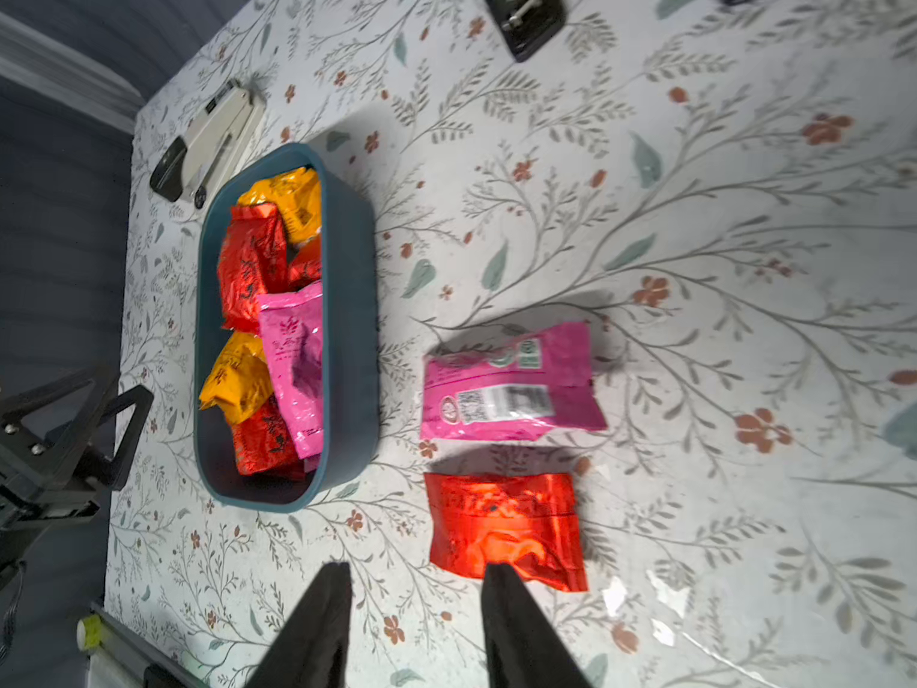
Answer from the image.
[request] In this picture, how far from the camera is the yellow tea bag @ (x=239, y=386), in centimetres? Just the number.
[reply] 31.7
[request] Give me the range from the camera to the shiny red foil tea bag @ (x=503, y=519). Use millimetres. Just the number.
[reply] 221
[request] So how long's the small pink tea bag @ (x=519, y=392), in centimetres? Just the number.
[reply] 9.3
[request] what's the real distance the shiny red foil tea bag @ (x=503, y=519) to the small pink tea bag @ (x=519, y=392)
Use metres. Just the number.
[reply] 0.073
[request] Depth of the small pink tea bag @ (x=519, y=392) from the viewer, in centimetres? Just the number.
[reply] 19.5
